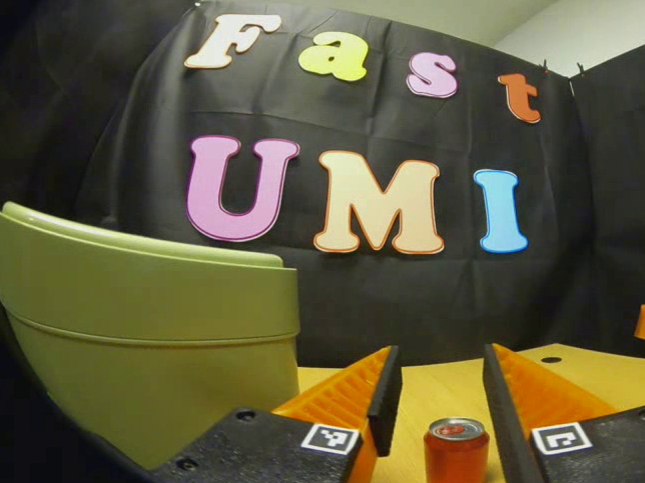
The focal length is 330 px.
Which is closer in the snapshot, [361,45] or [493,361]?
[493,361]

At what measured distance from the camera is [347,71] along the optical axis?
87.1 cm

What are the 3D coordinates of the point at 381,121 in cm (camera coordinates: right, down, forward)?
(15.2, -39.1, 84.6)

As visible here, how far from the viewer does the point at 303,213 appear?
788 mm

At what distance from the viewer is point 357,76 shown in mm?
872

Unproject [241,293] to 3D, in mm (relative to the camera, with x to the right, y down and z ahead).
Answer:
(-42, 30, 157)

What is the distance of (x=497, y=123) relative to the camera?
0.870 meters

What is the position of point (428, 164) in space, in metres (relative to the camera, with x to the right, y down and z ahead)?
(0.291, -0.247, 0.830)

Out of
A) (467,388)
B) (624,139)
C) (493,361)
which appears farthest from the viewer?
(624,139)

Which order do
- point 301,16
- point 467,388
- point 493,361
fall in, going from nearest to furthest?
point 493,361 < point 467,388 < point 301,16

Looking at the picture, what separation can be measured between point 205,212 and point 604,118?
1.366m

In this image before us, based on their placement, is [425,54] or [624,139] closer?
[624,139]

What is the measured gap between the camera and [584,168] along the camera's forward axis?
0.835m

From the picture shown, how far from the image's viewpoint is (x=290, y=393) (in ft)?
0.577

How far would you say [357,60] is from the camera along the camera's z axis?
885mm

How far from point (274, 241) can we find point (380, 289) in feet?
0.942

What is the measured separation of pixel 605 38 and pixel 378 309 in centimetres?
159.3

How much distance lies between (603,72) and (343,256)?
50.42 inches

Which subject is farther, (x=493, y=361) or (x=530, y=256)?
(x=530, y=256)

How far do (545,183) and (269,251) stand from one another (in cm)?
88.2

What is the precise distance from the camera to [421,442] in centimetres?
36.1

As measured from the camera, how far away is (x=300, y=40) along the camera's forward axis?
882 mm

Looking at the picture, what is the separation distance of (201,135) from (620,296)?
1351 millimetres
